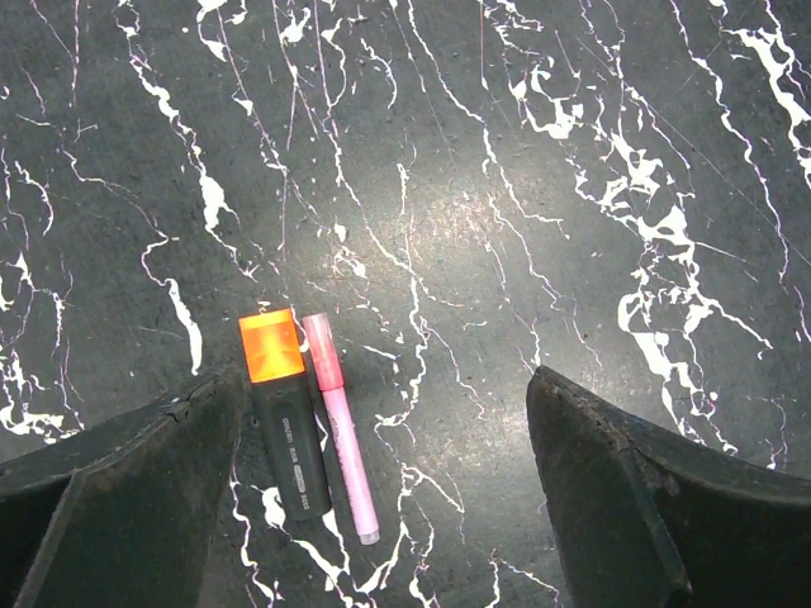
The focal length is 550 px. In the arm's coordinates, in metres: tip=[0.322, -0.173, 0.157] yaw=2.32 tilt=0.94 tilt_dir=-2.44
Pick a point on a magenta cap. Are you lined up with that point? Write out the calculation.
Magenta cap: at (317, 328)
Where the gripper would land, going straight down: (367, 358)
Gap right in the image ~ -0.026 m
Gap up in the image ~ 0.015 m
Image right, in the arm's axes = (cos(yaw), sin(yaw)) = (cos(2.32), sin(2.32)) = (-0.681, 0.732)
Image up, in the arm's axes = (-sin(yaw), cos(yaw)) = (-0.732, -0.681)
Move = gap right * image right + gap up * image up = -0.026 * (-0.681, 0.732) + 0.015 * (-0.732, -0.681) = (0.007, -0.029) m
Goal = tip + move = (0.322, -0.173) + (0.007, -0.029) = (0.329, -0.202) m
Distance to move = sqrt(0.007**2 + (-0.029)**2) = 0.030 m
Lined up (within 0.02 m)? 0.030 >= 0.02, so no
